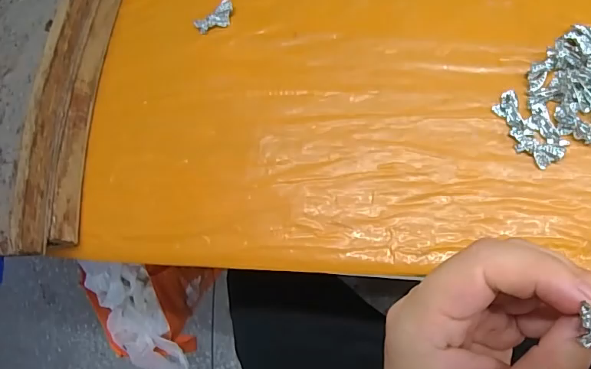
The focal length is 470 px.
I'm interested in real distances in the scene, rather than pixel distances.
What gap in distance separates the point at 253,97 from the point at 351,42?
7.5 cm

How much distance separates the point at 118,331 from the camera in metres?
0.774

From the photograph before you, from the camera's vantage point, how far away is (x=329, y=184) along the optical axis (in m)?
0.300

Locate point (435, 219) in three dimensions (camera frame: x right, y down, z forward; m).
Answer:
(0.084, 0.021, 0.273)

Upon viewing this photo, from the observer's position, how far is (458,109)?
0.284m

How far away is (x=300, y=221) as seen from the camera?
0.986 feet

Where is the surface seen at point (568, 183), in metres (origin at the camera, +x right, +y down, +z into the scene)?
(0.162, -0.005, 0.252)

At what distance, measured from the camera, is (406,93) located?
0.296m

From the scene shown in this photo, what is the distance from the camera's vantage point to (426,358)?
5.38 inches

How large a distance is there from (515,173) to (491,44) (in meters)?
0.092

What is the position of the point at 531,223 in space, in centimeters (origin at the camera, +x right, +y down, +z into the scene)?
(13.9, 2.1, 25.5)

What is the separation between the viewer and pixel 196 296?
0.879 metres

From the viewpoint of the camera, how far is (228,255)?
31.2 centimetres

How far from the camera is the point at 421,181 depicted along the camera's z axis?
0.922ft
